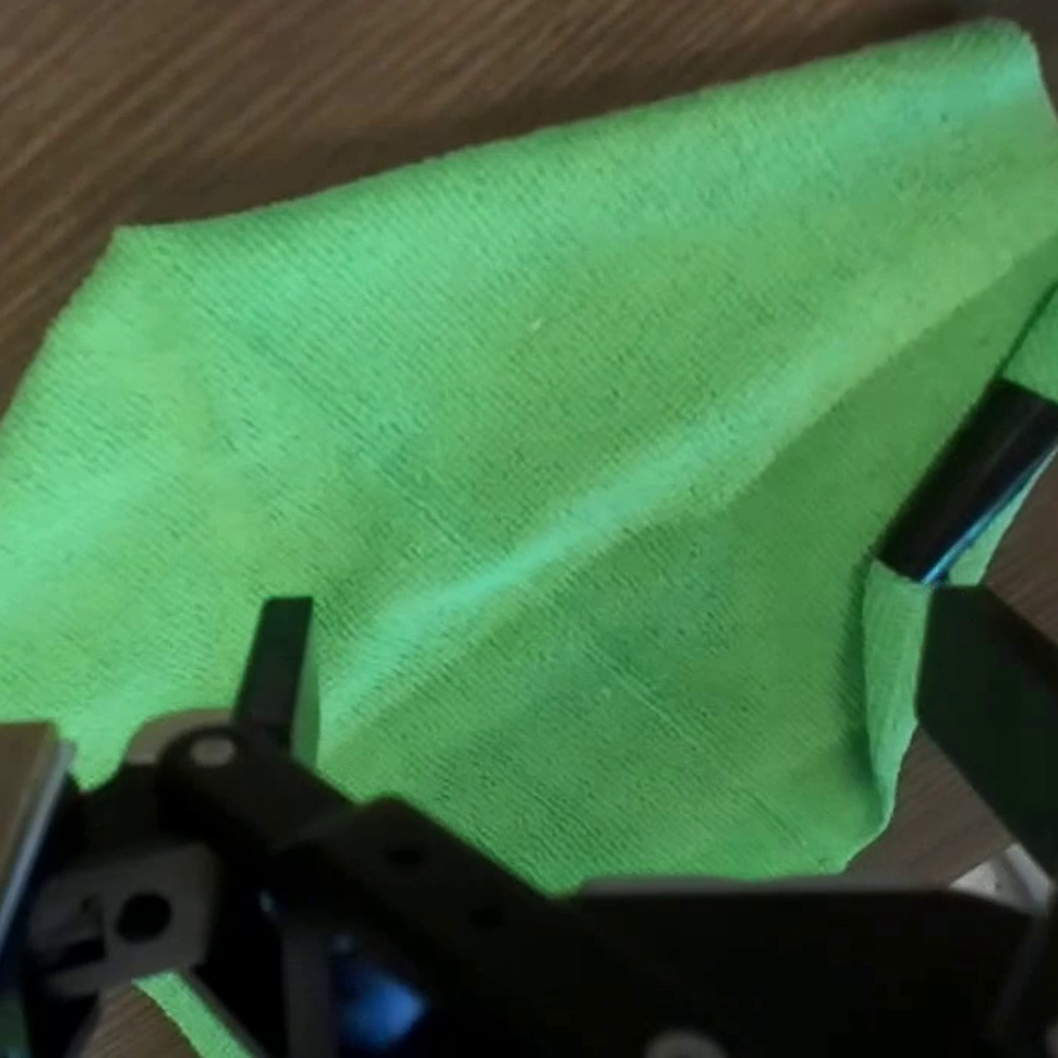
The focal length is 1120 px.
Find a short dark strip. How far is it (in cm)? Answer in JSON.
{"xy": [977, 484], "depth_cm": 26.4}
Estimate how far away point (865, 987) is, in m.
0.084
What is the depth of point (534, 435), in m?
0.250
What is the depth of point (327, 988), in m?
0.097
